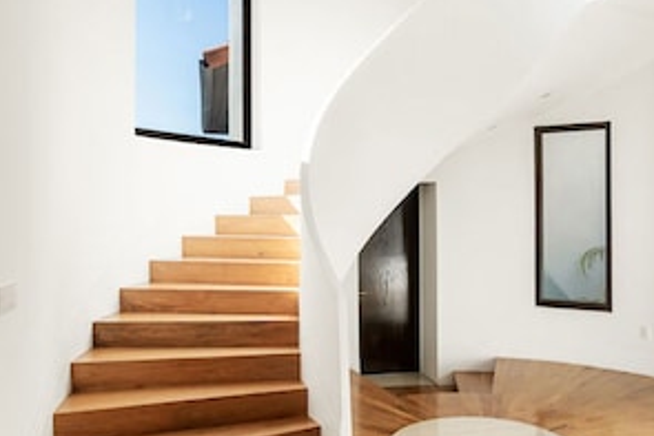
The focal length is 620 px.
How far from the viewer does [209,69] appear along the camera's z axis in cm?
550

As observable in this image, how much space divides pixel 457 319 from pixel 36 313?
14.8 feet

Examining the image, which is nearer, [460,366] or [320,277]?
[320,277]

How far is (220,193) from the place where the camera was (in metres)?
4.98

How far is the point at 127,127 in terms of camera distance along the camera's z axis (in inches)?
157

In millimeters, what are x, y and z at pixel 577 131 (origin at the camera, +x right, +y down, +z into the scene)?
(2462, -847, 5941)

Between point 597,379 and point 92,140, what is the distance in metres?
4.54

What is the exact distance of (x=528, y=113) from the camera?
6.15m

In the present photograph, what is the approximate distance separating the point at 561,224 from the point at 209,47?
3777mm

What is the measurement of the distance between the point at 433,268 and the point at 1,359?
188 inches

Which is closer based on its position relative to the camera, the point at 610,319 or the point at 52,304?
the point at 52,304

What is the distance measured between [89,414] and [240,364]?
773 mm

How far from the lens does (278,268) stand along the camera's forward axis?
405 cm

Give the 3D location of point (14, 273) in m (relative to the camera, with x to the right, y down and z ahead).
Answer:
(-1.13, 0.20, 2.31)

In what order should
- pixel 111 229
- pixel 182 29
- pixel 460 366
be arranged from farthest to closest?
1. pixel 460 366
2. pixel 182 29
3. pixel 111 229

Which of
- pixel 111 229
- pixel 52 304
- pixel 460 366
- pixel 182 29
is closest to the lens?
pixel 52 304

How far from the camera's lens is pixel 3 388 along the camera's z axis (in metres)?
2.20

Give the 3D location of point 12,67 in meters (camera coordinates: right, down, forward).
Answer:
(-1.13, -0.55, 2.28)

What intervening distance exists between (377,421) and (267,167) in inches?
90.7

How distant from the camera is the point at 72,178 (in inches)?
122

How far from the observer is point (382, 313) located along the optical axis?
6693mm

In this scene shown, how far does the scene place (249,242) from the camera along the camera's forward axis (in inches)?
169

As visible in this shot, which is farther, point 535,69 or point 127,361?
point 535,69
